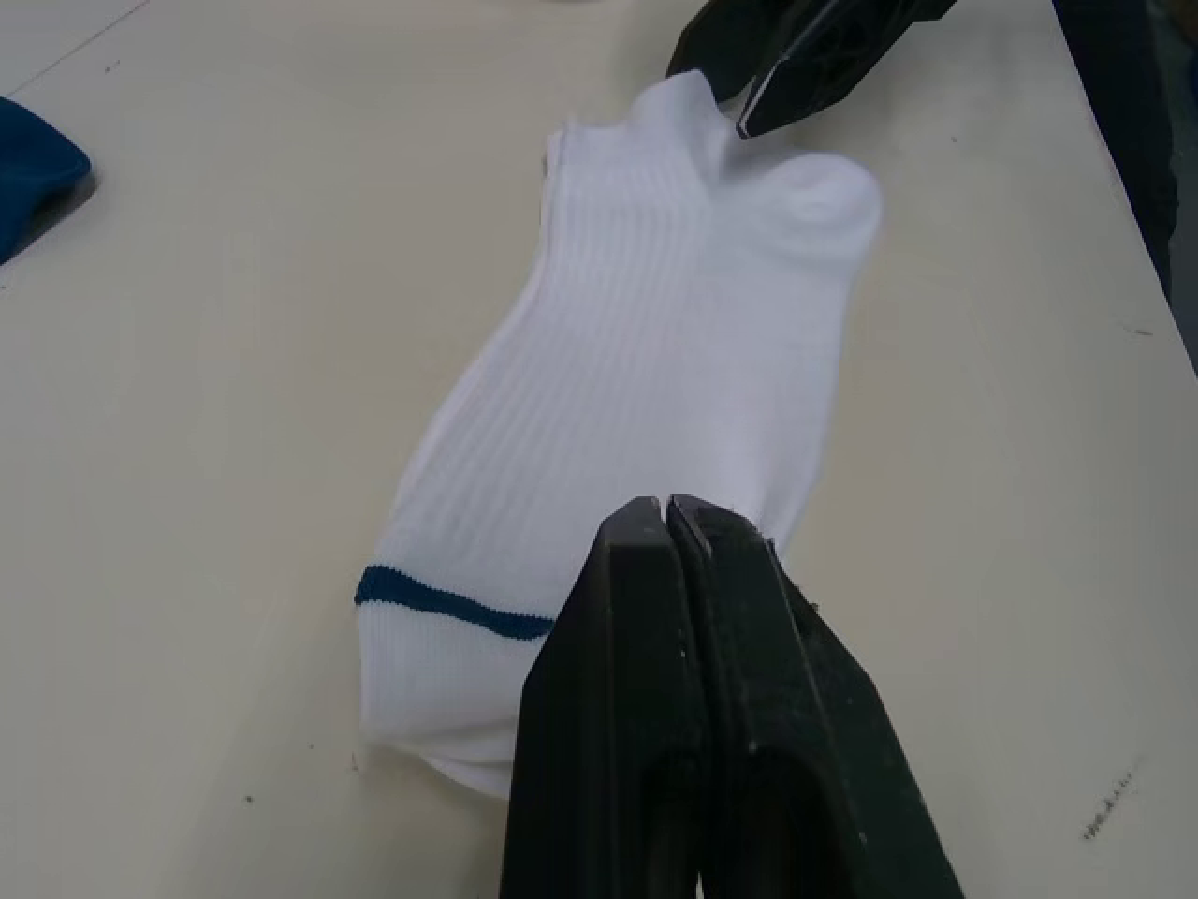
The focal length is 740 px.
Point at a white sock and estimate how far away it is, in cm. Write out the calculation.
Pixel: (659, 364)
Endpoints: (463, 376), (795, 522)
Size in pixels = sqrt((795 - 463)^2 + (522 - 376)^2) = 363 px
Real size ≈ 8.6 cm
Depth = focal length * real size / size in pixels = 740 * 8.6 / 363 = 17.5 cm
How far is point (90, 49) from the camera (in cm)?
32.4
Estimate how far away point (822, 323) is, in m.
0.198
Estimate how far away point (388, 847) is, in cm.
12.5
